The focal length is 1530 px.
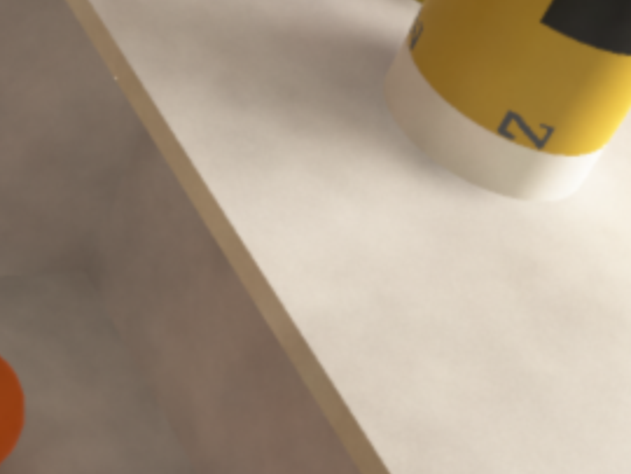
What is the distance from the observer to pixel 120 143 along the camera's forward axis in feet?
2.29

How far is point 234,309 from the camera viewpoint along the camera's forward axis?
64.7 cm

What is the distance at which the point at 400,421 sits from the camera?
0.30 metres

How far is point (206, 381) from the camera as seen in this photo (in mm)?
668

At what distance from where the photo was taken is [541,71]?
35.6 cm

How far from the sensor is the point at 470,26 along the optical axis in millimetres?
360

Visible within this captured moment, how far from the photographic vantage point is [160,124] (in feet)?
1.14

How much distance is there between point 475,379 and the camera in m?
0.32
